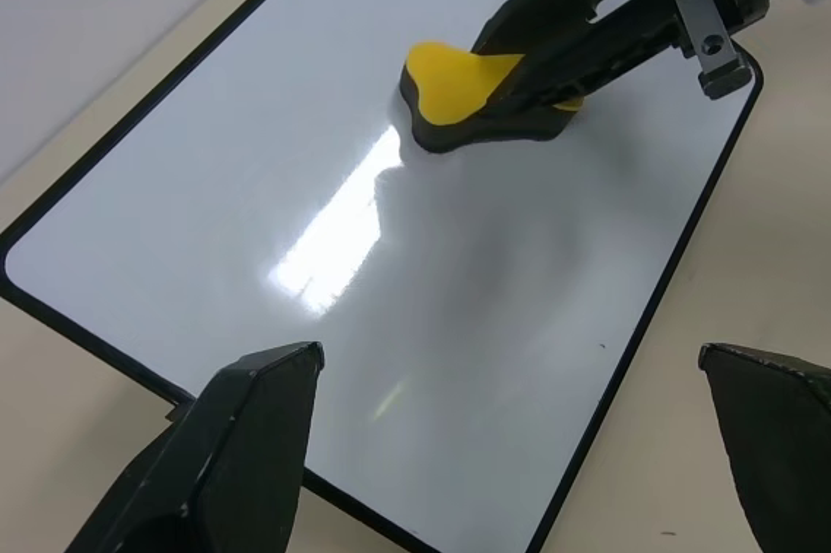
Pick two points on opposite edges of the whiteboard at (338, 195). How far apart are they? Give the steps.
Physical size ≈ 18.7 cm
Opposite edges: (151, 100), (634, 347)
Apparent size = √((634 - 151)² + (347 - 100)²) = 542 px
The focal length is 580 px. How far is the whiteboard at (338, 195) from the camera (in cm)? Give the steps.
Distance from the camera = focal length · physical size / apparent size = 580 · 18.7 / 542 = 20.0 cm
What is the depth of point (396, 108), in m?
0.214
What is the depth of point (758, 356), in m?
0.090
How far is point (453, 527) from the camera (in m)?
0.183
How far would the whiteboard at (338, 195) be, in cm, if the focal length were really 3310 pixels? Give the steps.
Distance from the camera = focal length · physical size / apparent size = 3310 · 18.7 / 542 = 114.2 cm
